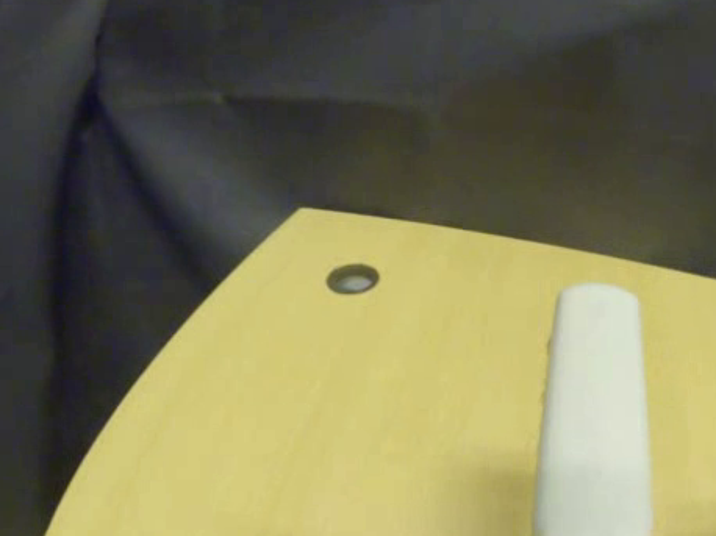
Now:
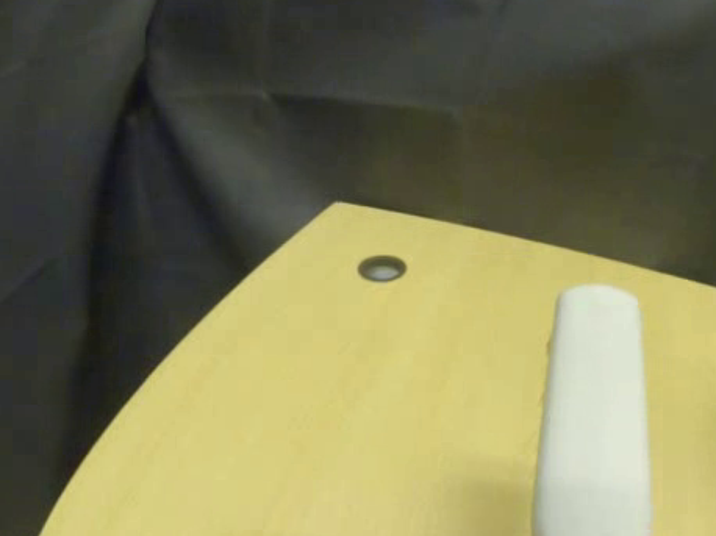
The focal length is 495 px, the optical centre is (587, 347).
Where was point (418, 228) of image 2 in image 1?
[390, 232]
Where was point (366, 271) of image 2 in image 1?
[338, 281]
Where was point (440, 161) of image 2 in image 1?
[410, 158]
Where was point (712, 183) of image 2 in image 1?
[704, 169]
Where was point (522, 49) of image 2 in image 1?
[495, 32]
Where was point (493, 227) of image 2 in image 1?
[472, 226]
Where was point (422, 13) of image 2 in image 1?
out of view
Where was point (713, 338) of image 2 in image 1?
out of view
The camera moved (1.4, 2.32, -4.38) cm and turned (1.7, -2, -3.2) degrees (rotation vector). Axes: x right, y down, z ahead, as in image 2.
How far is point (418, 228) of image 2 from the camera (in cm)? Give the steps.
Same point in image 1: (390, 232)
Lens distortion: too large to triangulate
Depth ≈ 63.5 cm
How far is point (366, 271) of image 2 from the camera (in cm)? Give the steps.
Same point in image 1: (338, 281)
Lens distortion: too large to triangulate
Depth ≈ 53.1 cm
